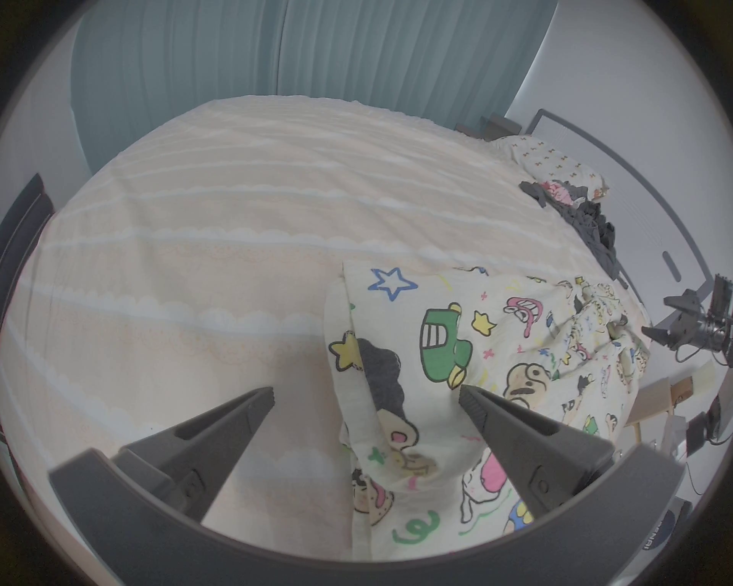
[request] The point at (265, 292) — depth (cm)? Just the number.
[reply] 12.5
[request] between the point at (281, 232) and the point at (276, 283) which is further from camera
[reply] point at (281, 232)
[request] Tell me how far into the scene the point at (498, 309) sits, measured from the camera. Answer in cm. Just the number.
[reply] 13.9
